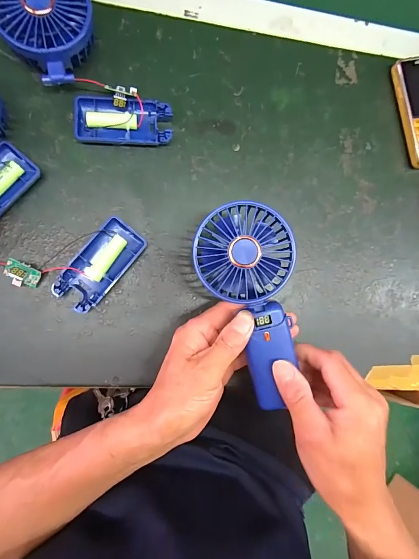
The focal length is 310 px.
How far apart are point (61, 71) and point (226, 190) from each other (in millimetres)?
196

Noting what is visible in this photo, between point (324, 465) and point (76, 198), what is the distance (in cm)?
32.4

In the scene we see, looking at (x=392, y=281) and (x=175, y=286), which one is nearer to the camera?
(x=175, y=286)

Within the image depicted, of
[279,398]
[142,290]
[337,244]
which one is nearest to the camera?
[279,398]

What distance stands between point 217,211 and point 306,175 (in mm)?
149

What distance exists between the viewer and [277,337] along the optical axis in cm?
27.3

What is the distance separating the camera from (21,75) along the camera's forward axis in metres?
0.309

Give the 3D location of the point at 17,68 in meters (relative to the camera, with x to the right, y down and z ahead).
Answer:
(-0.195, -0.215, 0.308)

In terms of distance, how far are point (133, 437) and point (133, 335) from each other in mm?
95

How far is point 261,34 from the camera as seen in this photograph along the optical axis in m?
0.351

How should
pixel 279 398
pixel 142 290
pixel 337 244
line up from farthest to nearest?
pixel 337 244
pixel 142 290
pixel 279 398

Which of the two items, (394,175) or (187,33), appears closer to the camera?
(187,33)

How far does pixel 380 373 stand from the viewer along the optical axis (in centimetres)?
36.3

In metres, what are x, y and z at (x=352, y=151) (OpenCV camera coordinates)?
(0.168, -0.151, 0.365)

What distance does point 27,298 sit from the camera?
11.96 inches

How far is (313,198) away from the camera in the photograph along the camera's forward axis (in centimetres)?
35.6

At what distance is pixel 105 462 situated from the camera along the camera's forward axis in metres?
0.261

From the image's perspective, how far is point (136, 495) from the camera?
30.2 cm

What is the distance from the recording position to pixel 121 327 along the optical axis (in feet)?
1.037

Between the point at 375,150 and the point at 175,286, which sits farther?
the point at 375,150

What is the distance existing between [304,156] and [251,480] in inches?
14.42

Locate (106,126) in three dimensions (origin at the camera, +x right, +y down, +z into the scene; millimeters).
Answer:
(-104, -155, 310)

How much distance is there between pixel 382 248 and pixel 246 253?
19.8cm
